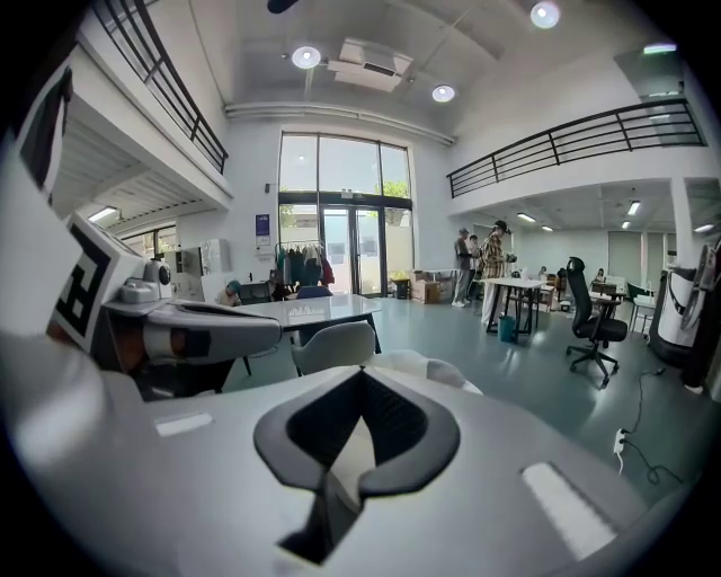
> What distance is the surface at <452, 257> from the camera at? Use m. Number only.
4.62
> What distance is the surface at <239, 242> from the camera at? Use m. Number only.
2.94
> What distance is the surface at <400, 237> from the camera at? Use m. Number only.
4.41
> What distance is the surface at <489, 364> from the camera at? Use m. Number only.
1.35
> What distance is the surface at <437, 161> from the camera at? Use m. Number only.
4.14
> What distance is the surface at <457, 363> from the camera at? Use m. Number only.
1.47
